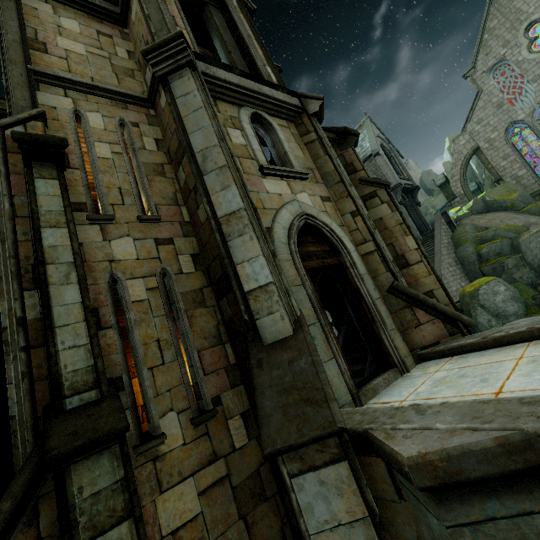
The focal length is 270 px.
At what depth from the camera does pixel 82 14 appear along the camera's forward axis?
7.92 metres

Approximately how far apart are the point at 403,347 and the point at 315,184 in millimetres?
4490

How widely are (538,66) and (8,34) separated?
3756 centimetres

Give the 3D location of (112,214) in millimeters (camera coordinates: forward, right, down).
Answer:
(5625, -3278, -1151)

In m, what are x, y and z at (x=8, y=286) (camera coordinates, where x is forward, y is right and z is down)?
(4.11, -3.99, 0.25)

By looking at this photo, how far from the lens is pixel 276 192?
239 inches

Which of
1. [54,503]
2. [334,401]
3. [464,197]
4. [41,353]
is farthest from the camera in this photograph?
[464,197]

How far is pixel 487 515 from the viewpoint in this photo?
2119 mm

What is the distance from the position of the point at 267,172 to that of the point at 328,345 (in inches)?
154

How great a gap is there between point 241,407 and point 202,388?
92cm

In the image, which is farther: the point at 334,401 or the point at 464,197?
the point at 464,197

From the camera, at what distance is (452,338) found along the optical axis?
601 cm

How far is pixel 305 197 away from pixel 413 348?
429cm

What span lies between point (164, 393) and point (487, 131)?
3705 cm

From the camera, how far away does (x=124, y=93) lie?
23.7 feet

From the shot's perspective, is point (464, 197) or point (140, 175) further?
point (464, 197)

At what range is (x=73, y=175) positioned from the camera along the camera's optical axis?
5684 mm

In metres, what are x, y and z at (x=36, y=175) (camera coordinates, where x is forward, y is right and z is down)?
(4.78, -4.13, -1.67)

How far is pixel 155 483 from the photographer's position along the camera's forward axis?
421 cm

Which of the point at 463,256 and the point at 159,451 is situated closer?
the point at 159,451

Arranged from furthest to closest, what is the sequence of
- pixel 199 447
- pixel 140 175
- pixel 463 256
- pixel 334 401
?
pixel 463 256 → pixel 140 175 → pixel 199 447 → pixel 334 401

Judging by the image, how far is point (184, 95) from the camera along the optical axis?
17.6 ft

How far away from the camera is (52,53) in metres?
6.76
